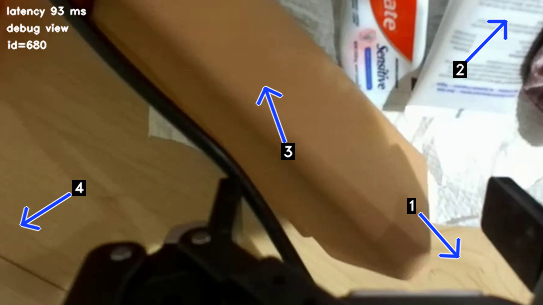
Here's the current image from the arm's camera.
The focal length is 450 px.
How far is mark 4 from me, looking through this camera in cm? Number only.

25.5

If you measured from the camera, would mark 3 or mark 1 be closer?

mark 3

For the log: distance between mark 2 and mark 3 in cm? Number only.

10.7

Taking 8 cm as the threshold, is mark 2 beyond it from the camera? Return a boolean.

True

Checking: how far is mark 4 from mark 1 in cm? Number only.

24.6

